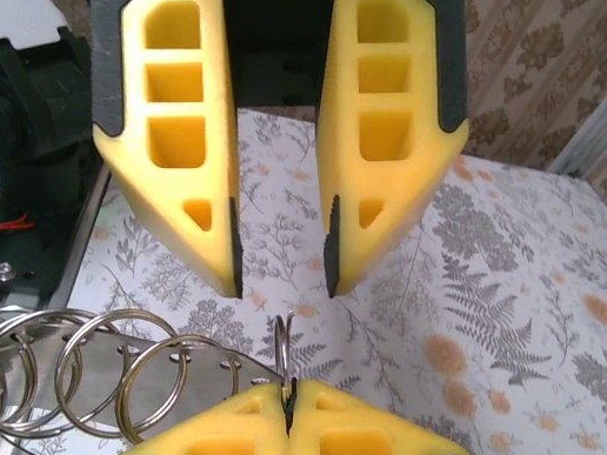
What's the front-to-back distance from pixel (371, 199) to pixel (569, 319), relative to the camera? approx. 414 mm
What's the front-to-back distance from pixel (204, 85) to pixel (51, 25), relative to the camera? approx. 220 mm
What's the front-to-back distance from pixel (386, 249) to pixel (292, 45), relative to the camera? approx. 40 mm
